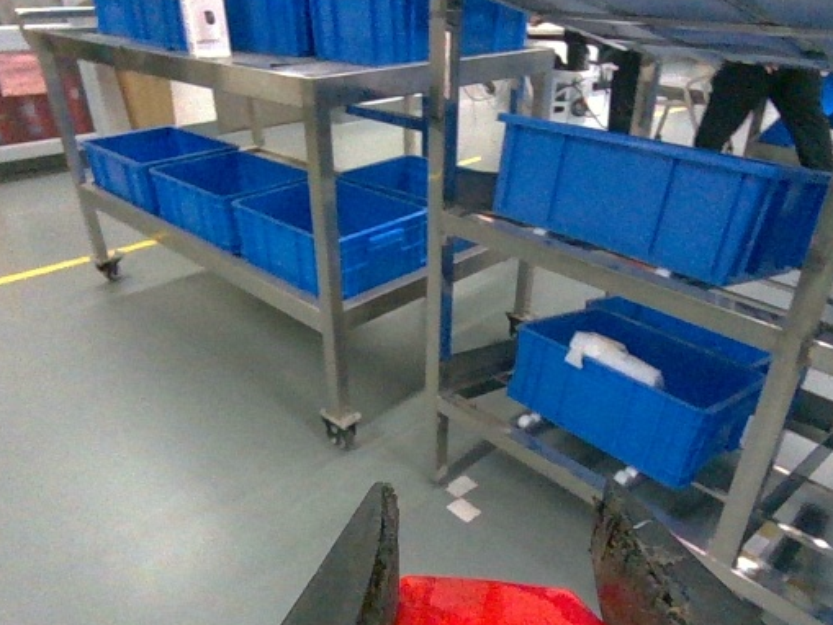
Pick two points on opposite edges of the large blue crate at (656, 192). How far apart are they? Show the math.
Actual size ≈ 17.0 cm
Edge pixels: (644, 260), (666, 145)
Size in the image = sqrt((666 - 644)^2 + (260 - 145)^2) = 117 px
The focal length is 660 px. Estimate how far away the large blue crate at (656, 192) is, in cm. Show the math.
Depth = focal length * actual size / size in the image = 660 * 17.0 / 117 = 95.9 cm
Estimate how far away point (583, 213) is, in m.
1.065
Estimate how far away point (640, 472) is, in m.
1.248
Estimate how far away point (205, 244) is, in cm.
185.6
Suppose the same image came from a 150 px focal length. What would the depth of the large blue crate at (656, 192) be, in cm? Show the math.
Depth = focal length * actual size / size in the image = 150 * 17.0 / 117 = 21.8 cm
